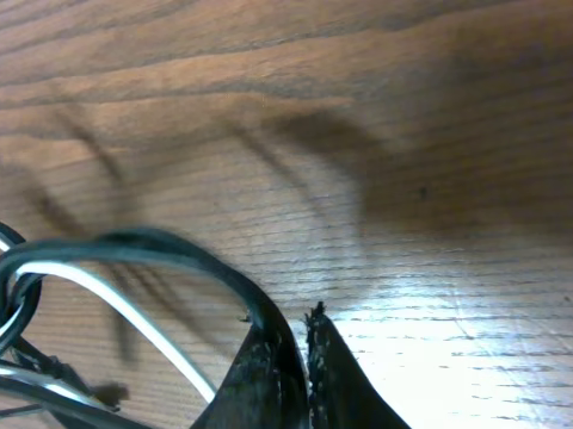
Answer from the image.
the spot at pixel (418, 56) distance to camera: 0.123m.
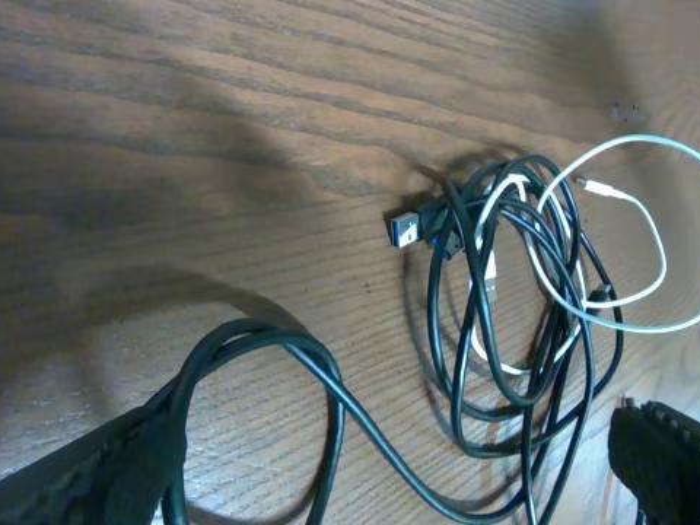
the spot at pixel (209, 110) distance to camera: 0.157m.
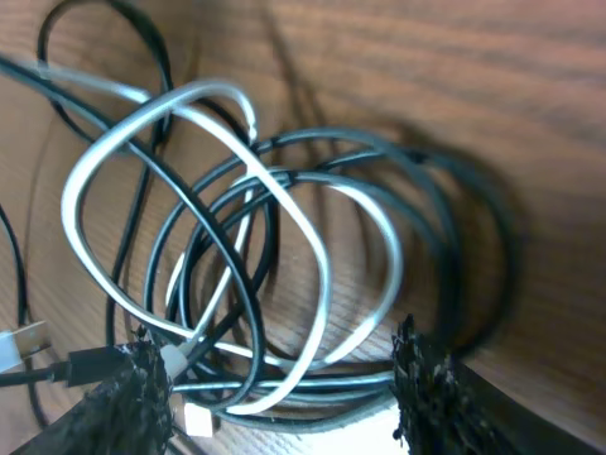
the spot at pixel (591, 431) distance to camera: 0.113m.
